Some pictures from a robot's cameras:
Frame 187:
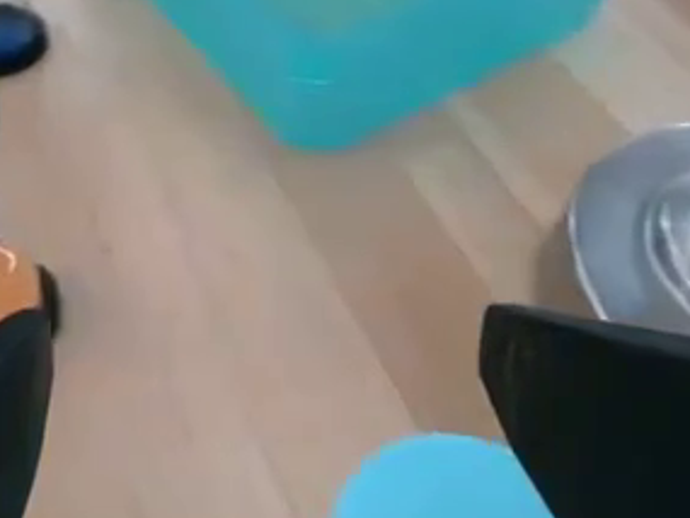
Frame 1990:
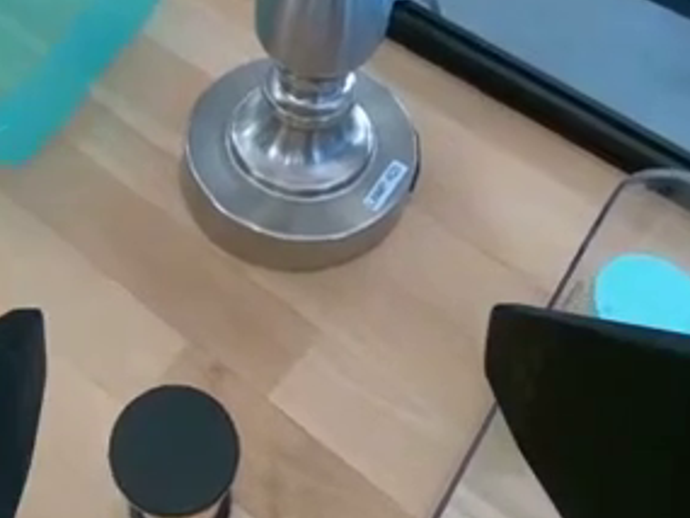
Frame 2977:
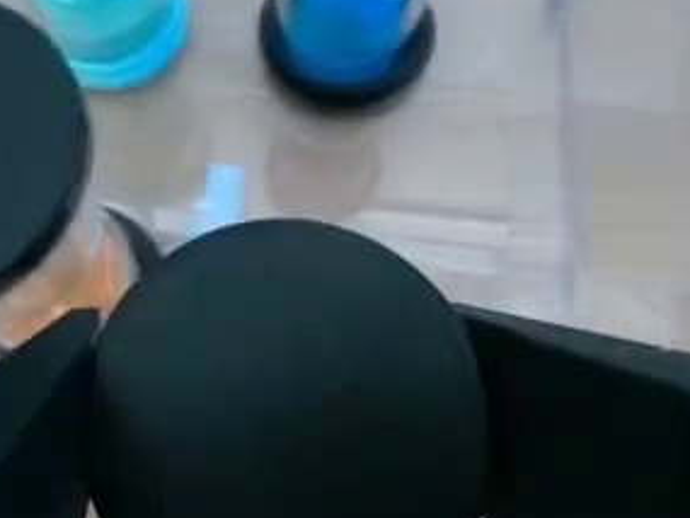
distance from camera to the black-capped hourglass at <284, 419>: 8.6 cm
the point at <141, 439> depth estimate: 8.5 cm
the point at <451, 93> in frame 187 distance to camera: 34.9 cm
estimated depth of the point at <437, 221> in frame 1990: 45.6 cm
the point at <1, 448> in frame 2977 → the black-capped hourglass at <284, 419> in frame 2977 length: 3.2 cm
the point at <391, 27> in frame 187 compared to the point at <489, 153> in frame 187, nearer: the point at <391, 27> in frame 187
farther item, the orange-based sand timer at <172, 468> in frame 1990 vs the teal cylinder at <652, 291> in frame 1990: the teal cylinder
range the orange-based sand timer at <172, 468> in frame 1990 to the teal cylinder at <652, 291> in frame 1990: 19.8 cm
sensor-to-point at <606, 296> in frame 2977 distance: 20.7 cm
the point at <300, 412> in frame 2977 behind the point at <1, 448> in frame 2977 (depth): 2.3 cm
